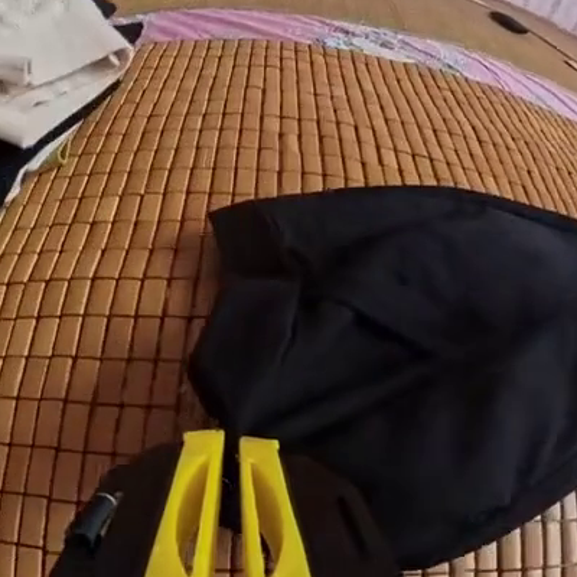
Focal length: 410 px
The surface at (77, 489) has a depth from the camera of 277mm.
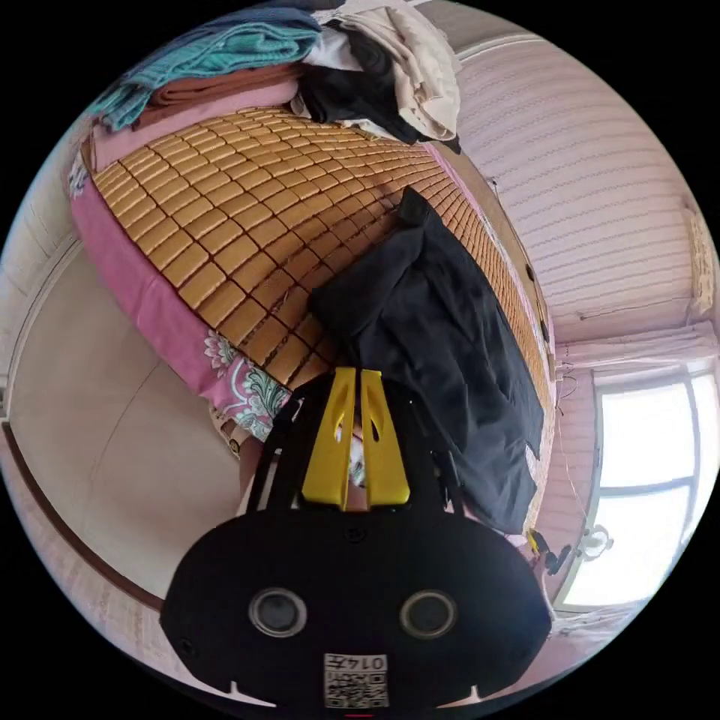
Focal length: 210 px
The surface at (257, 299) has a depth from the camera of 175mm.
